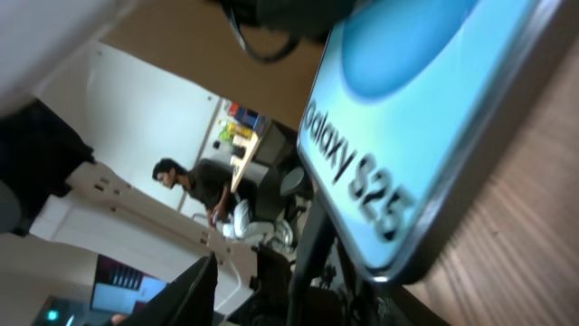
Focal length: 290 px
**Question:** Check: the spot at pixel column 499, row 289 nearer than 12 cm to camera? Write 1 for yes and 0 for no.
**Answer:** 0

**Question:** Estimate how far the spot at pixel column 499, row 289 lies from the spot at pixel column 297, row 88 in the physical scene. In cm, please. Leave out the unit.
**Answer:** 63.4

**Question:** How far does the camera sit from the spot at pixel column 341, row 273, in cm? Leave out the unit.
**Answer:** 39.4

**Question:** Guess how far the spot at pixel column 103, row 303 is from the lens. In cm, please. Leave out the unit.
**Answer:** 155.0

